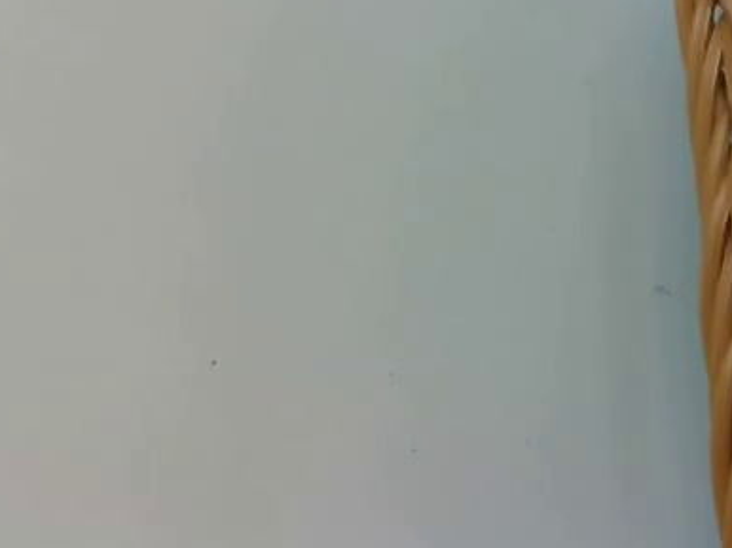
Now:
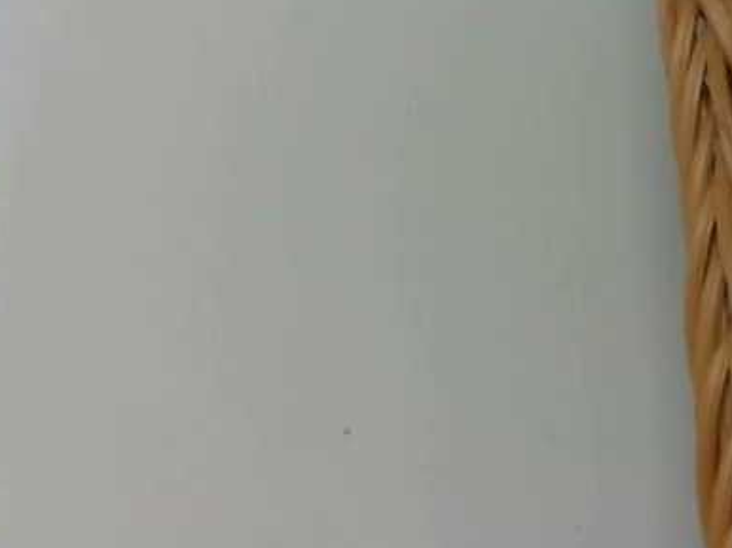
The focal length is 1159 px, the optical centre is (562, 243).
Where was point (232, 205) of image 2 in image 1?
[121, 176]
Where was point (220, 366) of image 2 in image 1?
[112, 308]
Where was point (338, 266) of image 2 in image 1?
[213, 229]
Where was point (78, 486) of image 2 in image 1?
out of view
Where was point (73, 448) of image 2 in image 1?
out of view
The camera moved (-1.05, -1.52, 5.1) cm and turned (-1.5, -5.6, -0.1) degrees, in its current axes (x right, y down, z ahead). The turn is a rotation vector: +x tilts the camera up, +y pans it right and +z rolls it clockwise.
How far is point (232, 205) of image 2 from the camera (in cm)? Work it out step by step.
Match in image 1: (121, 176)
Lens distortion: small
With the camera's turn undone = (121, 176) rotated by (1.5, 5.6, 0.1) degrees = (246, 147)
Disparity in y = 147 - 205 = -58 px
Pixels from centre = 147 - 243 = -96 px
Depth = (focal length * move down - pixels from centre * move ahead) / disparity = (1159 * (-1.52) - (-96) * 5.1) / (-58) = (-1761.68 - (-489.6)) / (-58) = -1272.08 / (-58) = 21.9 cm
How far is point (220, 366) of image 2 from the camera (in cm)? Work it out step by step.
Match in image 1: (112, 308)
Lens distortion: small
With the camera's turn undone = (112, 308) rotated by (1.5, 5.6, 0.1) degrees = (238, 275)
Disparity in y = 275 - 366 = -91 px
Pixels from centre = 275 - 243 = 32 px
Depth = (focal length * move down - pixels from centre * move ahead) / disparity = (1159 * (-1.52) - 32 * 5.1) / (-91) = (-1761.68 - 163.2) / (-91) = -1924.88 / (-91) = 21.2 cm
